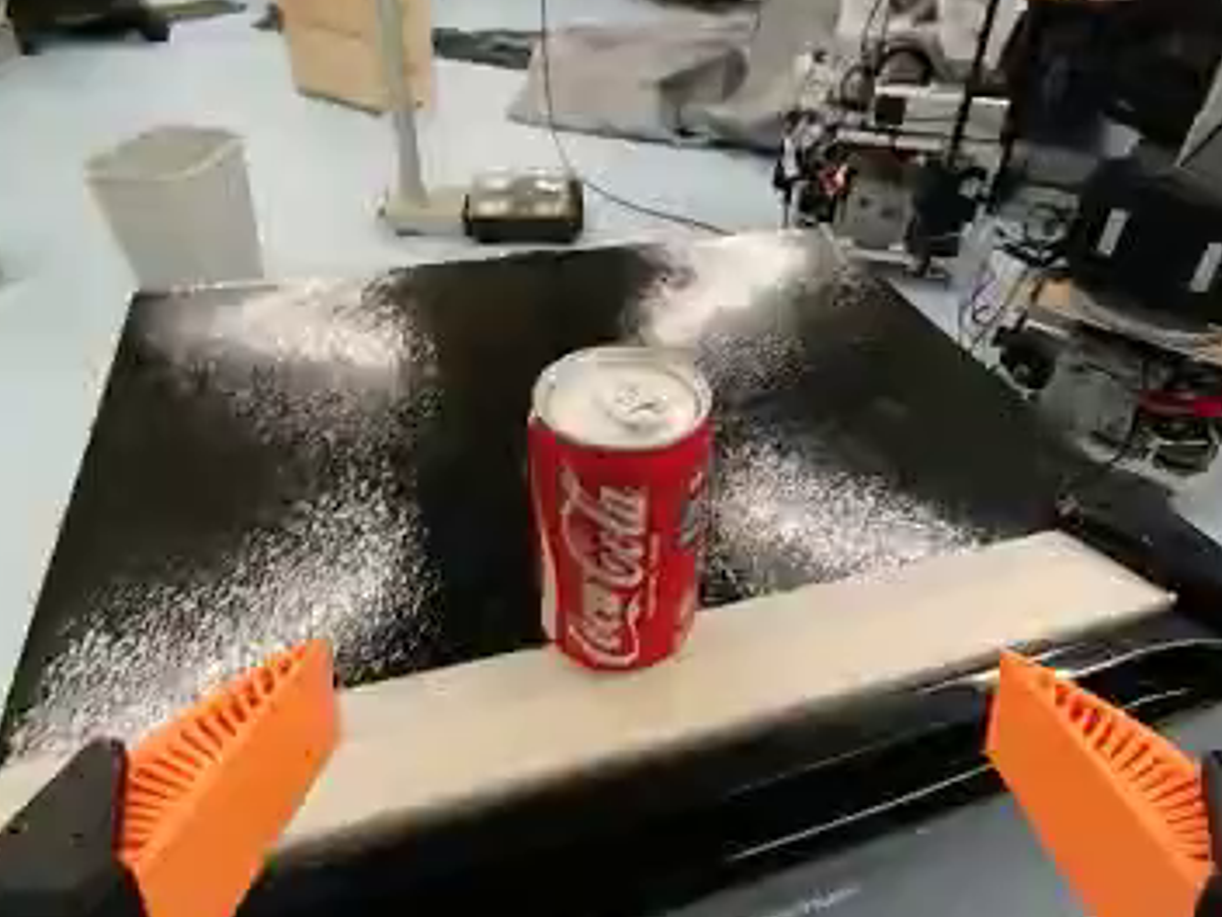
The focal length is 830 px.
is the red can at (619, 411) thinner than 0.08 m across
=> Yep.
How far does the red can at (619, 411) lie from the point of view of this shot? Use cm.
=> 24.9 cm.
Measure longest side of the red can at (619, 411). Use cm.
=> 11.5 cm.
